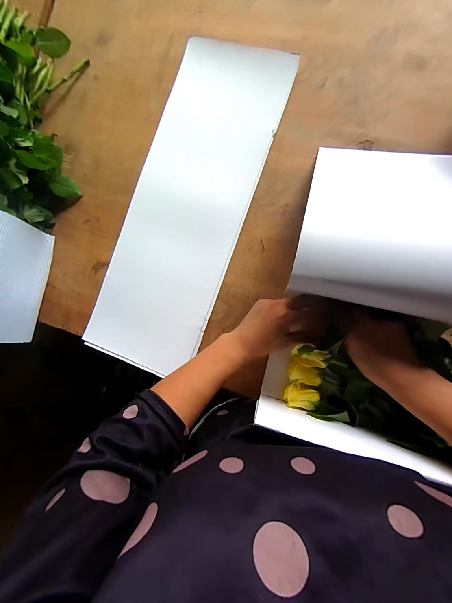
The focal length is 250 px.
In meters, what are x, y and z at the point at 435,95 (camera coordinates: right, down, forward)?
(0.332, -0.327, 0.399)

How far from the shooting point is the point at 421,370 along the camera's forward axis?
10.51 inches

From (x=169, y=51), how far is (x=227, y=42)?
10.9cm

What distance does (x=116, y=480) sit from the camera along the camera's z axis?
234 mm

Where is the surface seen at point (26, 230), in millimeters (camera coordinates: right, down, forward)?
(-346, -123, 436)

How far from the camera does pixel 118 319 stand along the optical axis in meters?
0.460

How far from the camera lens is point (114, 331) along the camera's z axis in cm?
45.9

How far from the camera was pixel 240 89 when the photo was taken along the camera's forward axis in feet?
1.467

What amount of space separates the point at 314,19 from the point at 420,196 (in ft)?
1.228

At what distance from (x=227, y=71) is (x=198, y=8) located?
5.56 inches

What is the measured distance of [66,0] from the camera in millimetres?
503

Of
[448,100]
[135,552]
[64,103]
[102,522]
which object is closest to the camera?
[135,552]

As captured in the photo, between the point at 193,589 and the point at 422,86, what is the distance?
0.657 meters

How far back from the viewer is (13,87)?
17.02 inches

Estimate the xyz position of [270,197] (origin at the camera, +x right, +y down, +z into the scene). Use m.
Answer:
(0.078, -0.181, 0.438)

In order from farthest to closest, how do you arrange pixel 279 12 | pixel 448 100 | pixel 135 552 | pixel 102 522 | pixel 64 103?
1. pixel 64 103
2. pixel 279 12
3. pixel 448 100
4. pixel 102 522
5. pixel 135 552

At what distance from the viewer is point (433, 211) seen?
0.291 m

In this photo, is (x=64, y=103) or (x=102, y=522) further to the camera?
(x=64, y=103)

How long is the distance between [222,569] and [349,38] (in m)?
0.693

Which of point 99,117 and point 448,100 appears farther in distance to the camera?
point 99,117

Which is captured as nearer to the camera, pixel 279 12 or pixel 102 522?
pixel 102 522

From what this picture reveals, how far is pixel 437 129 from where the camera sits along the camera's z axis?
0.395 metres

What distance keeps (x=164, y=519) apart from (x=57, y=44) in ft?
2.359
